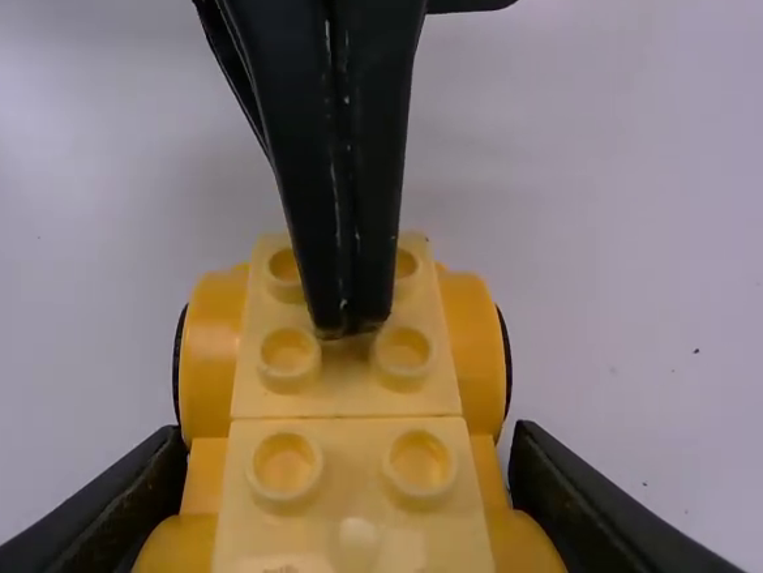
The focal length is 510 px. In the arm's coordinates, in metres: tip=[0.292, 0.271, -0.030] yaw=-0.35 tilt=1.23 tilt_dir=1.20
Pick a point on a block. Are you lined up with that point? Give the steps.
Block: at (343, 495)
Spot straight below the gripper: (350, 453)
Gap right in the image ≈ -0.001 m
Gap up in the image ≈ -0.016 m
Image right, in the arm's axes = (cos(yaw), sin(yaw)) = (cos(-0.35), sin(-0.35)) = (0.939, -0.343)
Image up, in the arm's axes = (-sin(yaw), cos(yaw)) = (0.343, 0.939)
Move = gap right × image right + gap up × image up = -0.001 × (0.939, -0.343) + (-0.016) × (0.343, 0.939) = (-0.006, -0.015) m
Goal = tip + move = (0.292, 0.271) + (-0.006, -0.015) = (0.286, 0.256) m
Length of the move = √((-0.006)² + (-0.015)²) = 0.016 m
Lined up (within 0.02 m)? 0.016 < 0.02, so yes
